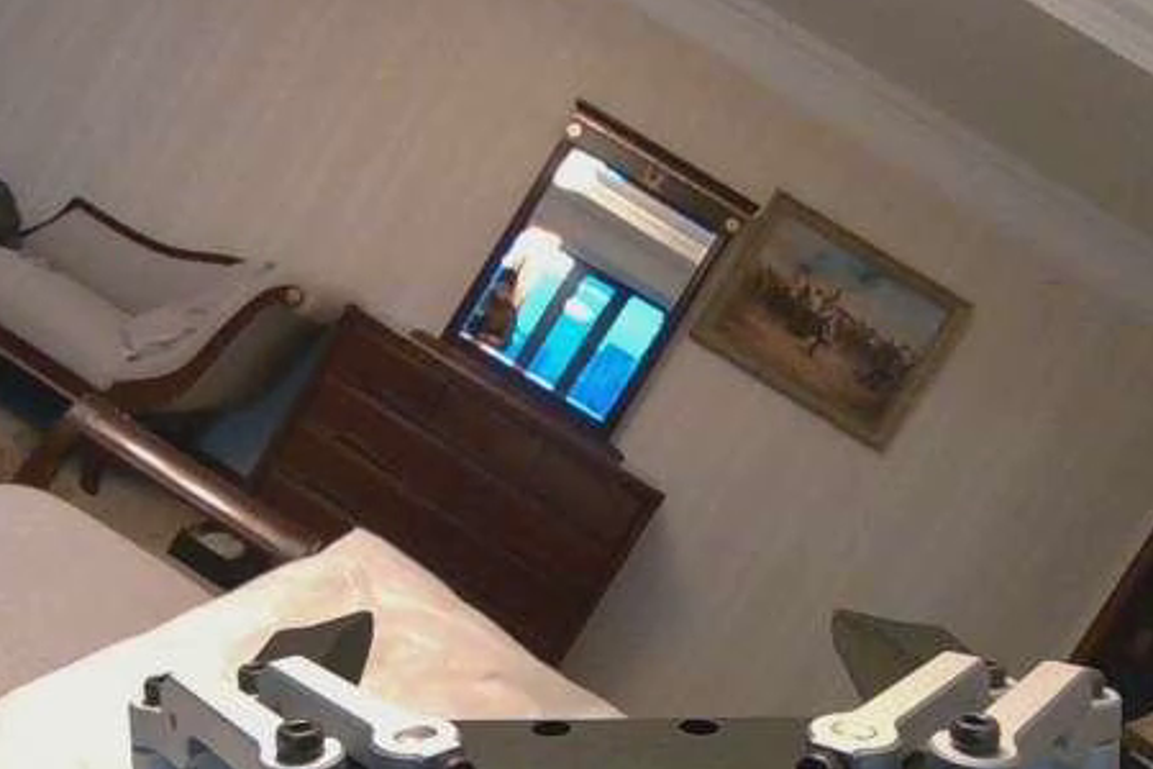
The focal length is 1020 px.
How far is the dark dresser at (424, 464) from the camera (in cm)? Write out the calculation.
Physical size ≈ 110.0 cm
Endpoints: (303, 396), (613, 571)
Size in pixels = √((613 − 303)² + (571 − 396)²) = 356 px
Depth = focal length × physical size / size in pixels = 1020 × 110.0 / 356 = 315.2 cm
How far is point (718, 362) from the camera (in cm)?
357.0
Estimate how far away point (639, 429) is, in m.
3.586
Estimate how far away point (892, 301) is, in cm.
353.4
